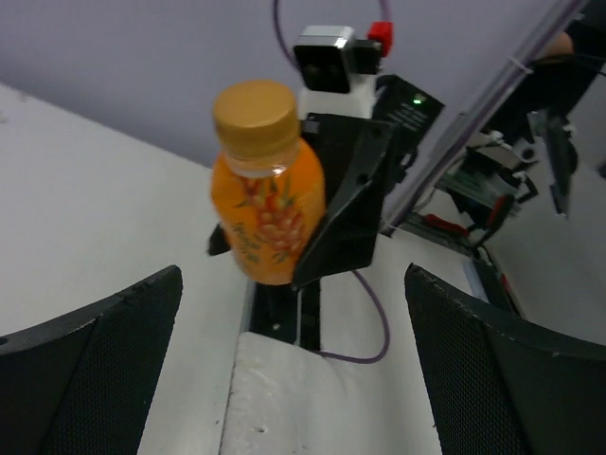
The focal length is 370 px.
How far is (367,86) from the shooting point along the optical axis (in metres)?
0.265

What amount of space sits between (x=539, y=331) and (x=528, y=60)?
69.4cm

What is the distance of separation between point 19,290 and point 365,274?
21.03 inches

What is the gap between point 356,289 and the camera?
0.678 meters

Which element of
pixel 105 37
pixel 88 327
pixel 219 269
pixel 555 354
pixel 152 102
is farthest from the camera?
pixel 152 102

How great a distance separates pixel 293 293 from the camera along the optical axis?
582 mm

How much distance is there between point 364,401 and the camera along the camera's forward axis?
0.512m

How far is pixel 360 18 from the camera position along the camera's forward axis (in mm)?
608

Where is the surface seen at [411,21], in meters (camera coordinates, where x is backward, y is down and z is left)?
(-0.609, -0.348, -0.171)

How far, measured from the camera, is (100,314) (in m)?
0.097

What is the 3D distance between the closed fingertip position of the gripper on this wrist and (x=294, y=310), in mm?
432

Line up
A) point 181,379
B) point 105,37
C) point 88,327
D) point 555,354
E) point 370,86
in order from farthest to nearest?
point 105,37, point 181,379, point 370,86, point 88,327, point 555,354

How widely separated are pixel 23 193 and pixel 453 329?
23.25 inches

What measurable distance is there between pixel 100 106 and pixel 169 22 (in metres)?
0.216

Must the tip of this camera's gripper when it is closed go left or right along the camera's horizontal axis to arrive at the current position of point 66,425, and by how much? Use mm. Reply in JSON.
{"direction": "left", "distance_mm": 46}

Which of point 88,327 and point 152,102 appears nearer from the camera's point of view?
point 88,327

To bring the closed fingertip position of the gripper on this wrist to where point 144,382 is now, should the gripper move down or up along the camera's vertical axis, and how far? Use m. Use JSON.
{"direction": "down", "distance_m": 0.025}

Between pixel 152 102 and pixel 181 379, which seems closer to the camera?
pixel 181 379

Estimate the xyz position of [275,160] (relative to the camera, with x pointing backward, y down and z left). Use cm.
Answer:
(-17.0, -3.2, 1.6)

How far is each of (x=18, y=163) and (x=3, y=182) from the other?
4.6cm

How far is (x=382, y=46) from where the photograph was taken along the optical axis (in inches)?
9.81

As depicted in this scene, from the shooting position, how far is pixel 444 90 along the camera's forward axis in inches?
26.81

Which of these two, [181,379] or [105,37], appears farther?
[105,37]

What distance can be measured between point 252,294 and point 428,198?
2.487 feet

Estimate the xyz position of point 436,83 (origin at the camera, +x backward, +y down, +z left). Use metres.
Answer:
(-0.673, -0.269, -0.233)

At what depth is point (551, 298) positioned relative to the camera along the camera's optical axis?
2481 mm

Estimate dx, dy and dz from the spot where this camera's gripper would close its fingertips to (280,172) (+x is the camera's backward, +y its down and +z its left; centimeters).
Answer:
(-2.7, -5.2, 0.5)
